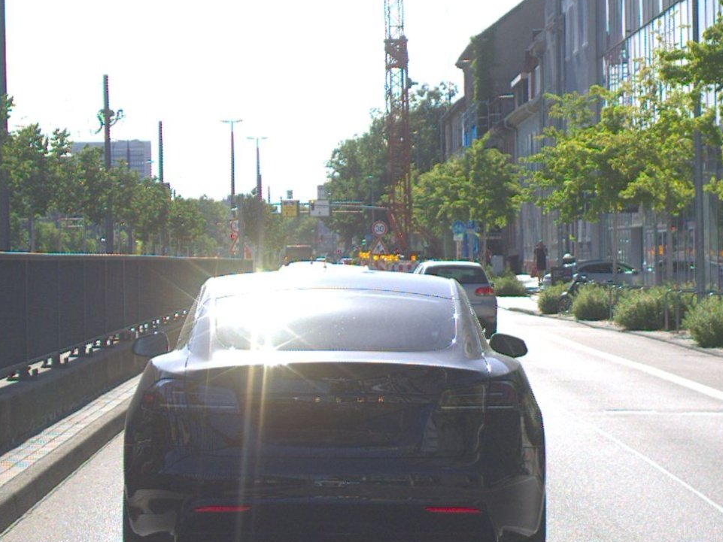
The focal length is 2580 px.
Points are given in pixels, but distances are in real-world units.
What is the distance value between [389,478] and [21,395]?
24.2 feet

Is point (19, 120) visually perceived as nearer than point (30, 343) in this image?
No

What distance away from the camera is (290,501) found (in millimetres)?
10853

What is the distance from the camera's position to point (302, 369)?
1109 centimetres

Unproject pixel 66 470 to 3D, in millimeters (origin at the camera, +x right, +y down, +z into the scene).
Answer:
(-1855, 1250, 16205)

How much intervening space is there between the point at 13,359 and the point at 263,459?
8014 mm

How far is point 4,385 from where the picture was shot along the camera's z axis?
59.1ft

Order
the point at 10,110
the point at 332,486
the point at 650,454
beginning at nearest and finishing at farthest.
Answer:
1. the point at 332,486
2. the point at 650,454
3. the point at 10,110

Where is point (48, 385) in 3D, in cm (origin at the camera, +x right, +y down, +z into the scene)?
(-232, 84, 1914)

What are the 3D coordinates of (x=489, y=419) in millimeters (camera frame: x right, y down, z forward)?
(549, 632, 11058)

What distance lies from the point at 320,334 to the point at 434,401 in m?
0.58

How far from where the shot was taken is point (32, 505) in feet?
47.1

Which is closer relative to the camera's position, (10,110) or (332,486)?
(332,486)

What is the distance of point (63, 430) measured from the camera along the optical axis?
19.3 meters

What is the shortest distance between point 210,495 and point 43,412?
27.4 ft

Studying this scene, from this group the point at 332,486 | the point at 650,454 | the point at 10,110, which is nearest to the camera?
the point at 332,486

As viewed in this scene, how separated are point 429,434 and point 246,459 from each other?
784 millimetres

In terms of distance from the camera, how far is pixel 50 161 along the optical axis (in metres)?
74.5

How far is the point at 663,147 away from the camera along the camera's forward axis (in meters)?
53.9

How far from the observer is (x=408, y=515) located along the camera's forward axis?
10.9 metres

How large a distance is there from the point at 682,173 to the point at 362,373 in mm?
44038

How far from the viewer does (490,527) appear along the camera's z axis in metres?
10.9

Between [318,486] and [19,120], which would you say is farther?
[19,120]
